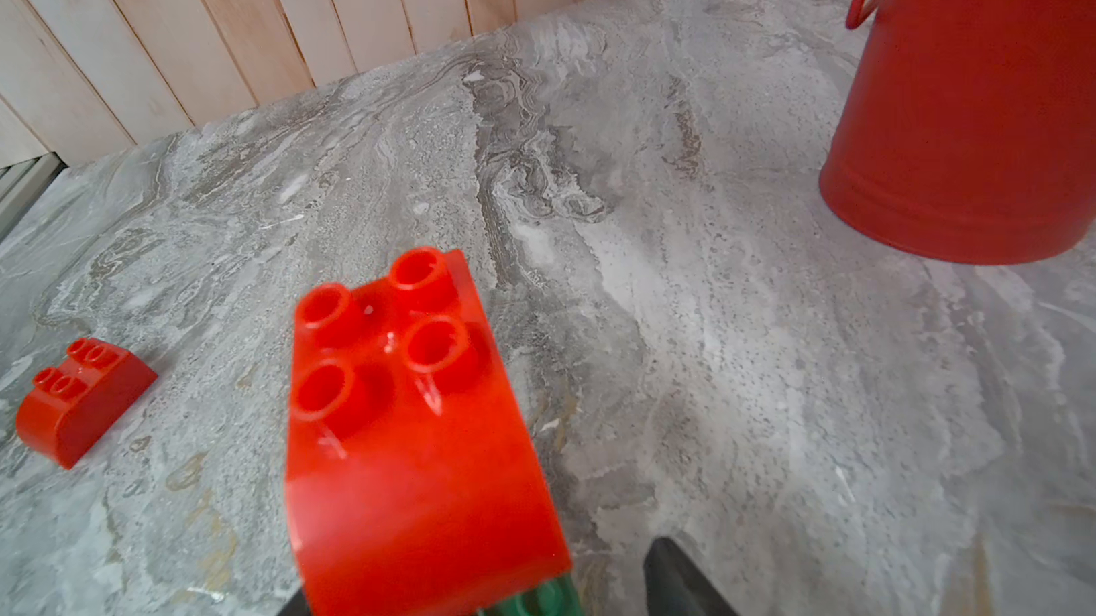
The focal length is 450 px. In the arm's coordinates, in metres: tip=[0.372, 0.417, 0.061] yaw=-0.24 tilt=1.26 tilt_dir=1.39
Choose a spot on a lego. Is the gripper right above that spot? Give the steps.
Lego: at (78, 397)
Where the gripper would land: (510, 566)
Offset right in the image ≈ -0.197 m
Offset up in the image ≈ 0.081 m
Image right, in the arm's axes = (cos(yaw), sin(yaw)) = (cos(-0.24), sin(-0.24)) = (0.971, -0.238)
Image up, in the arm's axes = (-sin(yaw), cos(yaw)) = (0.238, 0.971)
Move = offset right × image right + offset up × image up = -0.197 × (0.971, -0.238) + 0.081 × (0.238, 0.971) = (-0.172, 0.126) m
Target = tip + move = (0.372, 0.417) + (-0.172, 0.126) = (0.200, 0.543) m
Length of the move = √((-0.172)² + 0.126²) = 0.213 m
Lined up (within 0.02 m)? 0.213 ≥ 0.02, so no
